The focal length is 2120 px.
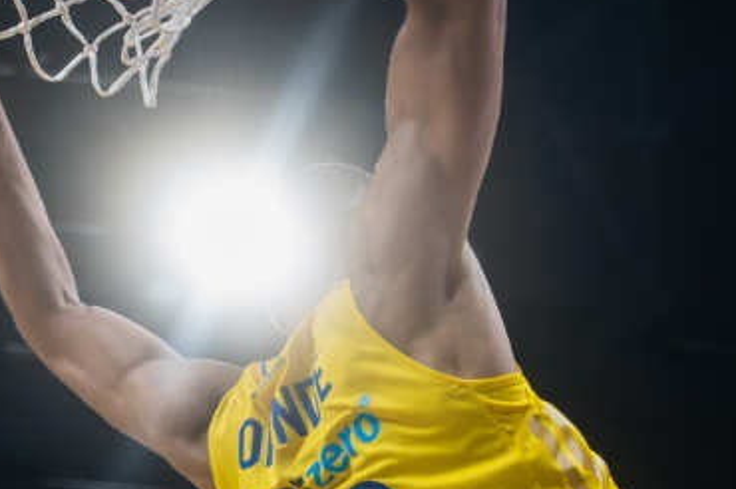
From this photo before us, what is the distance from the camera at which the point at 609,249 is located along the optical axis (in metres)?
8.99

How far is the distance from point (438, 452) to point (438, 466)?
2cm

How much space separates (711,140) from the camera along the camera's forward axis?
28.7 ft

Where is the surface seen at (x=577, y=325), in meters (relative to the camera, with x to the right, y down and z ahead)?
(0.89, 0.34, 9.14)

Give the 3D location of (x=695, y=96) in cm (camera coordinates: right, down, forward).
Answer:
(132, -60, 871)

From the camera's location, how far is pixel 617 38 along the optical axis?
8.62 metres

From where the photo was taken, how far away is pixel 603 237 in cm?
900

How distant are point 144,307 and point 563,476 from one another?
658cm

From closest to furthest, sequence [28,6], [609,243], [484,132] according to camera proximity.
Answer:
[484,132], [28,6], [609,243]

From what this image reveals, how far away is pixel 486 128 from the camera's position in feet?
8.53

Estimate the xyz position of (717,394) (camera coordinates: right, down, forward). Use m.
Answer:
(1.49, 0.64, 9.27)

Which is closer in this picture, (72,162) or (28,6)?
(28,6)

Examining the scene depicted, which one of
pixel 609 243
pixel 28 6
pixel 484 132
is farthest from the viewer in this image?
pixel 609 243

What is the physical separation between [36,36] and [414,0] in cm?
549

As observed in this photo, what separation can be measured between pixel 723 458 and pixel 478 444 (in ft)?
22.8

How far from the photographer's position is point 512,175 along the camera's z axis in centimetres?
898

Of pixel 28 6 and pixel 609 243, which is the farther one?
pixel 609 243

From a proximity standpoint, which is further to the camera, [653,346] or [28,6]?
[653,346]

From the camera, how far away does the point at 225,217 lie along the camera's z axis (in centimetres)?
897

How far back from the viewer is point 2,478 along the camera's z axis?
982 centimetres

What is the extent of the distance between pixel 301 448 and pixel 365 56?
19.6 ft

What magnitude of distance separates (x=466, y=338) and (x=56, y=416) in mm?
7037

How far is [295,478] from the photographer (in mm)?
2713
